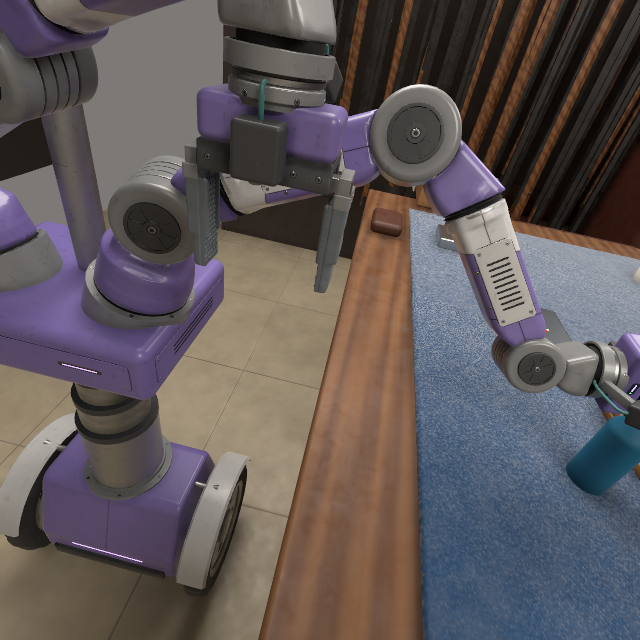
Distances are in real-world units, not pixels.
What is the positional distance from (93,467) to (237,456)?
35.9cm

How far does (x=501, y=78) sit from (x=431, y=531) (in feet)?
7.178

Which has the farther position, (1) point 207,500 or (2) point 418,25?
(2) point 418,25

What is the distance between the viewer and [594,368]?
17.49 inches

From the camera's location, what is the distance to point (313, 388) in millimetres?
1759

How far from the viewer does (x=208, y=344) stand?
1878mm

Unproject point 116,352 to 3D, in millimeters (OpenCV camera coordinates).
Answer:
(-274, 44, 515)

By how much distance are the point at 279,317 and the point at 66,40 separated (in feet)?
6.096

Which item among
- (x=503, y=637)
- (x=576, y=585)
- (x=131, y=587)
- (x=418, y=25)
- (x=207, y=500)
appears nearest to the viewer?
(x=503, y=637)

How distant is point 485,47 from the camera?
73.36 inches

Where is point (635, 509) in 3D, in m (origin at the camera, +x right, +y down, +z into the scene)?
(0.482, 0.289, 0.584)

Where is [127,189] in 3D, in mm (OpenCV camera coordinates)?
(-220, -149, 438)

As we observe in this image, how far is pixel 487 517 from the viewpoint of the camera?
53.4 cm

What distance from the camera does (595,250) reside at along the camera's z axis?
149.8cm

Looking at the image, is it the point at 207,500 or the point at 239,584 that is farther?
the point at 239,584

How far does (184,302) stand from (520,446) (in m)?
0.600

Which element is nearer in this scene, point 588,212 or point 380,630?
point 380,630

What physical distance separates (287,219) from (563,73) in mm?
1751

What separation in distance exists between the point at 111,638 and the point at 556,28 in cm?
283.1

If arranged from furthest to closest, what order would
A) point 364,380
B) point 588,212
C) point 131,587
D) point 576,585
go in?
point 588,212 → point 131,587 → point 364,380 → point 576,585

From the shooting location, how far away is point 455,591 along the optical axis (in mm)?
453

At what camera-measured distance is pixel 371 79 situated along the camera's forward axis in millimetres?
2011

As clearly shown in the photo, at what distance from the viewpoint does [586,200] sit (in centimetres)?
218.8
